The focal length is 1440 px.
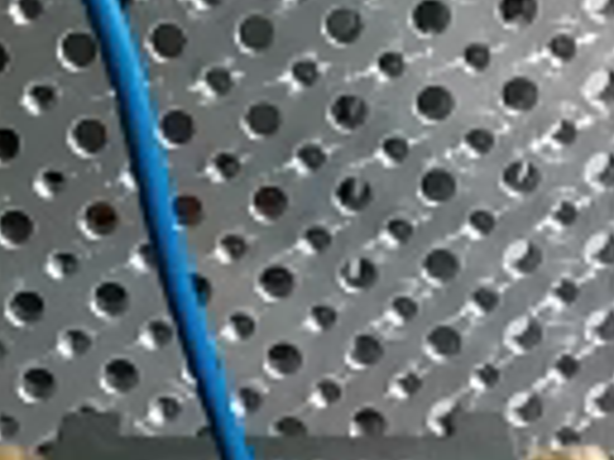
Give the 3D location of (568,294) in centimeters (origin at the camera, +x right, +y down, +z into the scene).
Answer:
(6.5, 1.6, 35.8)

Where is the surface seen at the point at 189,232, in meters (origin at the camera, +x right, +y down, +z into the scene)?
(-0.028, 0.001, 0.340)

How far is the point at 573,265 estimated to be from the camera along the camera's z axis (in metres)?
0.353

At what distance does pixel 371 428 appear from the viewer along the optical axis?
1.199ft

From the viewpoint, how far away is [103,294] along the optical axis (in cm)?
34.8

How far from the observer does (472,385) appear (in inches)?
14.21

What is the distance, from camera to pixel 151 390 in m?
0.351

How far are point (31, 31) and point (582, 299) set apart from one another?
0.483ft

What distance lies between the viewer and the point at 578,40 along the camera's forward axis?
33.7cm

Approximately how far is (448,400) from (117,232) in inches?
3.68

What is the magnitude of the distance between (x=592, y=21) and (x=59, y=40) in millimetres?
121

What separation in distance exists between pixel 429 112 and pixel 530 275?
4.8cm

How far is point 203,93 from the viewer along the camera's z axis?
33.1 cm

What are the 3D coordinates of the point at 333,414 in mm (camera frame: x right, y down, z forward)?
(7, 46, 359)

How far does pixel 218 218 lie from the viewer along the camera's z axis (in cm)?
34.0

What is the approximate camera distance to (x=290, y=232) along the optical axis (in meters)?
0.343
